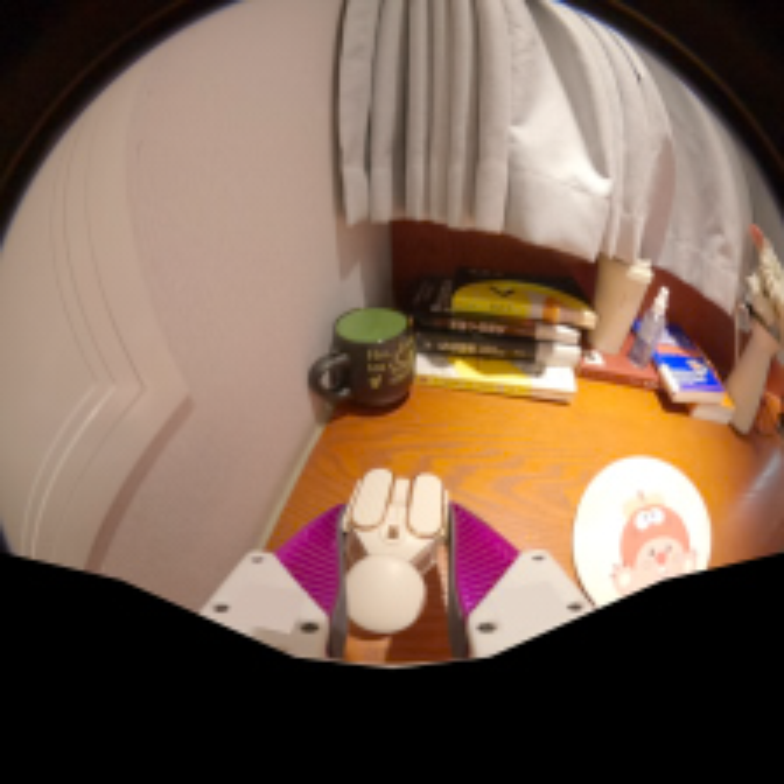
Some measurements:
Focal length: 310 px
Input: Which way should a wrist camera swing, left or right, to re-center its view from the white cup to the dark mug?
Output: left
Input: Does nudging the white cup on its left side, as the camera sees it, move it farther or closer, relative to the dark mug?
Output: farther
